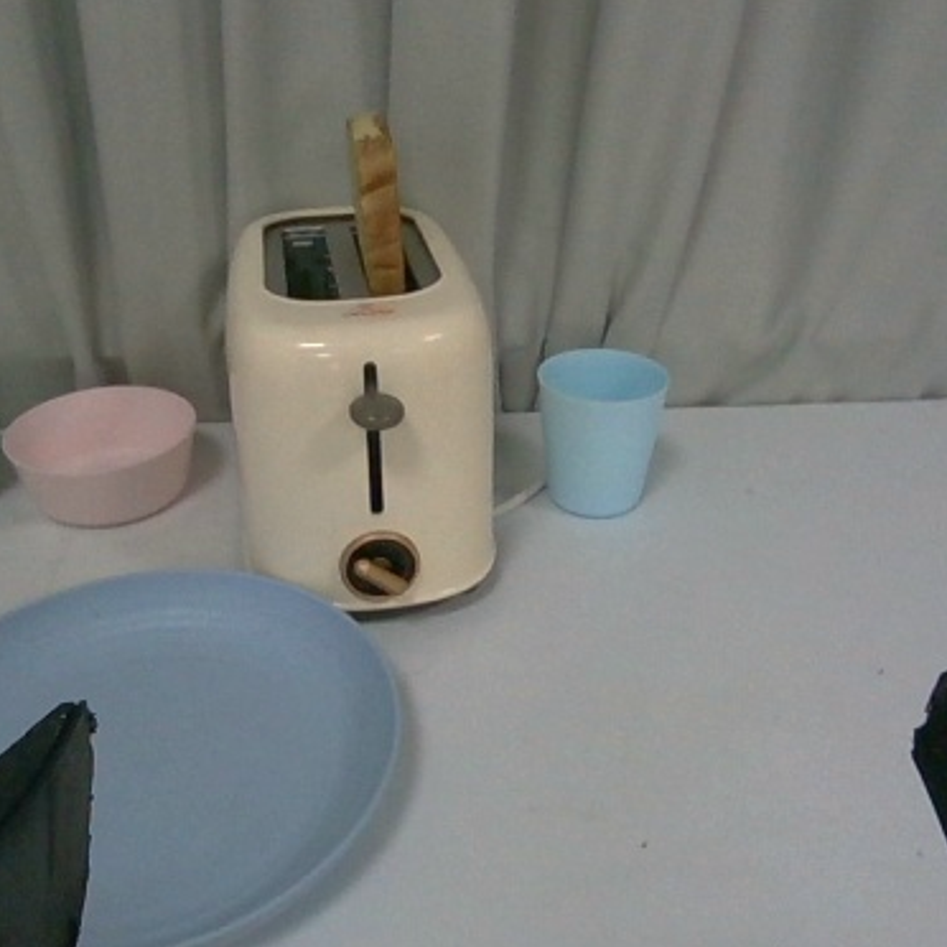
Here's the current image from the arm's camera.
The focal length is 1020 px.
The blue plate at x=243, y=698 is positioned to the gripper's left.
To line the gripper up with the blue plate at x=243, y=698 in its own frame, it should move 7.5 cm to the left and 25.9 cm down.
